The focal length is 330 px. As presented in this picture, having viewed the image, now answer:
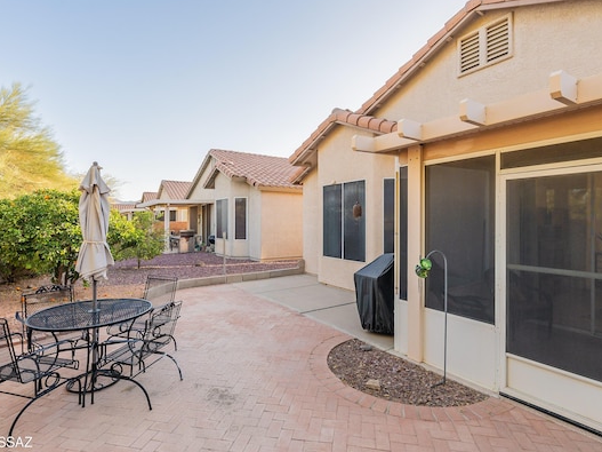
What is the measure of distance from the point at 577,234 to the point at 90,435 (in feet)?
17.5

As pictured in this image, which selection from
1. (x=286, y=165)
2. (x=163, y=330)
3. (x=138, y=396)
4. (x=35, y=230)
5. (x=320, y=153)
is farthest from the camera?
(x=286, y=165)

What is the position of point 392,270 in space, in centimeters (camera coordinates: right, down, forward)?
(168, 81, 613)

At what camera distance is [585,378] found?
3.44 metres

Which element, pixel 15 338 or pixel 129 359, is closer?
pixel 129 359

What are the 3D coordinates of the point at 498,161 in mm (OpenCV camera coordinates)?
(2431, -790, 4097)

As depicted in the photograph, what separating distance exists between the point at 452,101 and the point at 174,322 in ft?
29.3

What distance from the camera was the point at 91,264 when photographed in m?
4.40

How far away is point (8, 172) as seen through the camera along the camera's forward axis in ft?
47.5

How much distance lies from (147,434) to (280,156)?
19826 mm

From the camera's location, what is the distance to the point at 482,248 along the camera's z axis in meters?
4.32

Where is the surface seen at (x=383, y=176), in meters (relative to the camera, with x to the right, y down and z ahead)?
(2.22, -1.34, 8.99)

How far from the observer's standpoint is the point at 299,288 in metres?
10.1

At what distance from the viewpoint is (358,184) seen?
949cm

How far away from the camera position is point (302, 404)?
3913 millimetres

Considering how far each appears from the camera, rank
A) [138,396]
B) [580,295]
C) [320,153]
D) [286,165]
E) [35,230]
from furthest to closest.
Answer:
[286,165] > [320,153] > [35,230] > [138,396] > [580,295]

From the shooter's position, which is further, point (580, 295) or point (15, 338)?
point (15, 338)

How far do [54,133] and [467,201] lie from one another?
19.0 metres

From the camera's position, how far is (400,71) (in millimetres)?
10138

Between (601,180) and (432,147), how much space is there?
6.45 feet

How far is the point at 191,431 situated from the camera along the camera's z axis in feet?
11.1

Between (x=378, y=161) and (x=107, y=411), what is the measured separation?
7.72m
